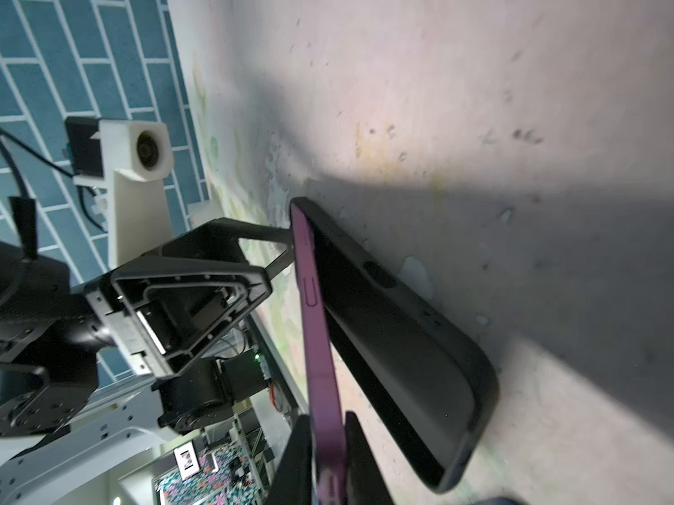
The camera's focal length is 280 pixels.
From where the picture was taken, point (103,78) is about 0.421 m away.
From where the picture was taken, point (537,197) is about 0.079 m away.
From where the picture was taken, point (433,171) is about 0.104 m away.
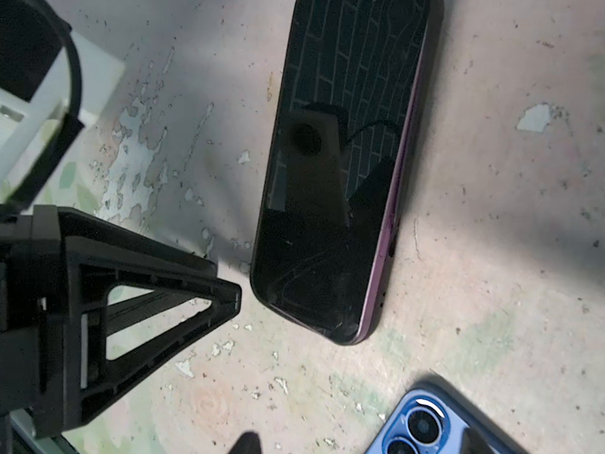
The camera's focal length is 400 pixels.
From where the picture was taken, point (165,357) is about 0.190 m away.
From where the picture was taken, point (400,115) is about 0.159 m away.
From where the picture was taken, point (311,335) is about 0.207 m away.
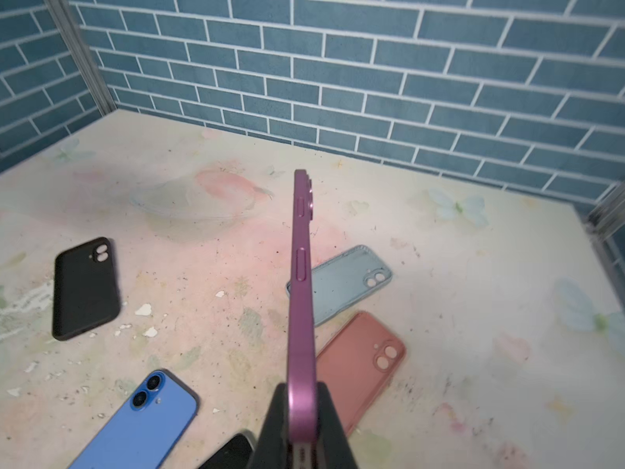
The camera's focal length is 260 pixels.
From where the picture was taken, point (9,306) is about 0.331 m away.
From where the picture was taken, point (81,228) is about 0.428 m away.
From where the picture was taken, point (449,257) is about 0.441 m away.
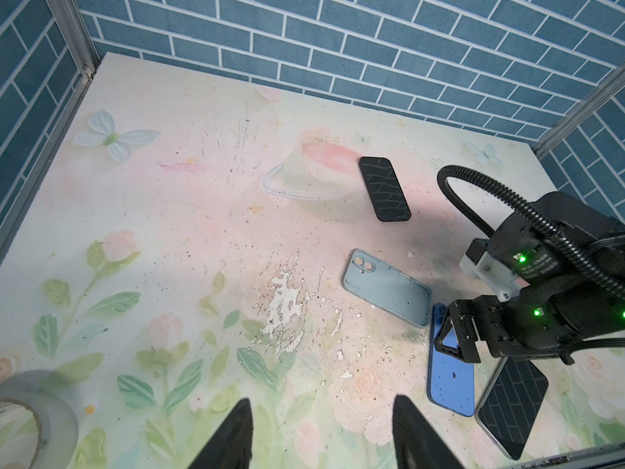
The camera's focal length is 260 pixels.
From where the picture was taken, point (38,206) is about 0.372 m away.
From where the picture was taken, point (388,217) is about 0.494 m away.
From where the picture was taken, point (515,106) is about 0.723 m away.
